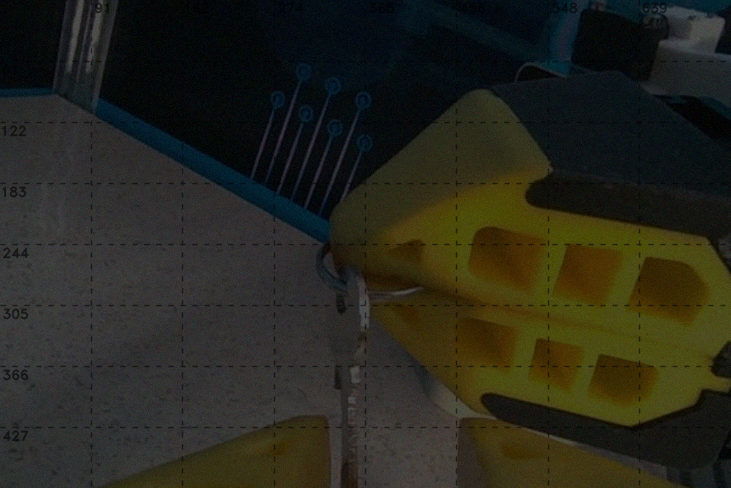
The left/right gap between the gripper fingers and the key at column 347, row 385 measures 0.7 cm to the left.
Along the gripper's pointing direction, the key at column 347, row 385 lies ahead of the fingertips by 0.7 cm.
